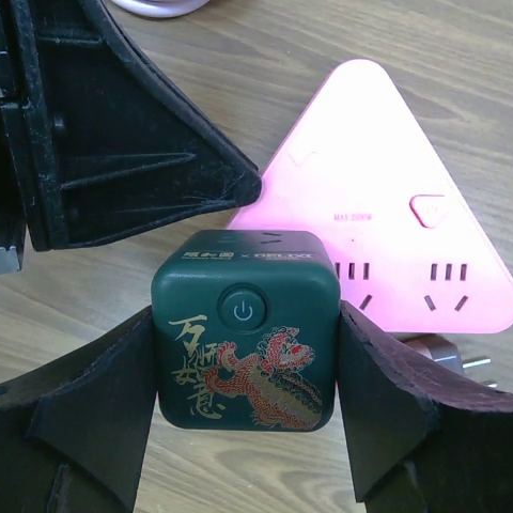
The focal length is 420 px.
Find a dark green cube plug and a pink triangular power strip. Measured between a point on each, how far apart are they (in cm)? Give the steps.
Dark green cube plug: pixel (245, 301), depth ≈ 12.3 cm
Pink triangular power strip: pixel (357, 176), depth ≈ 16.7 cm
Offset across the image ≈ 6.2 cm
Depth offset = 16.7 - 12.3 = 4.4 cm
Total distance = sqrt(offset across the image^2 + depth offset^2) = sqrt(6.2^2 + 4.4^2) = 7.6 cm
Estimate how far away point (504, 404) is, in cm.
6.1
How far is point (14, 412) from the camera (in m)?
0.061
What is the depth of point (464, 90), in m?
0.199
